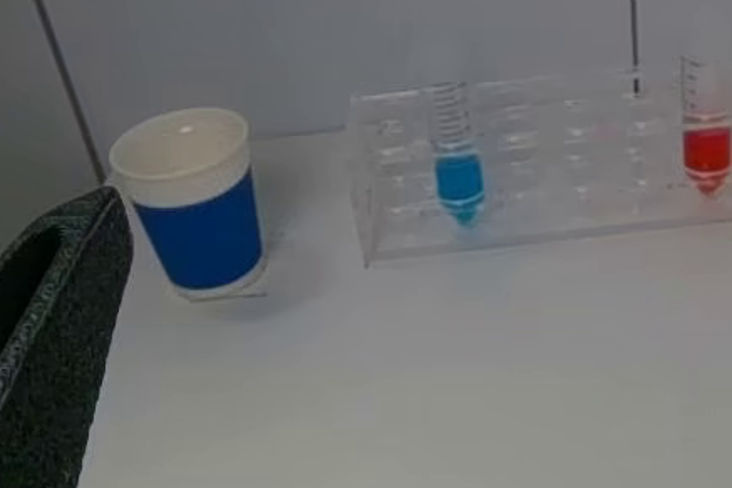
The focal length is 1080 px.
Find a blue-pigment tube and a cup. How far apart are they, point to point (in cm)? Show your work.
Blue-pigment tube: pixel (458, 170), depth ≈ 64.5 cm
Cup: pixel (183, 161), depth ≈ 63.0 cm
Offset across the image ≈ 16.0 cm
Depth offset = 64.5 − 63.0 = 1.5 cm
Straight-line distance = √(offset across the image² + depth offset²) = √(16.0² + 1.5²) = 16.1 cm
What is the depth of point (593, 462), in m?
0.50
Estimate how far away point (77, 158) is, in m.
0.86
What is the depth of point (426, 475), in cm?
50.8
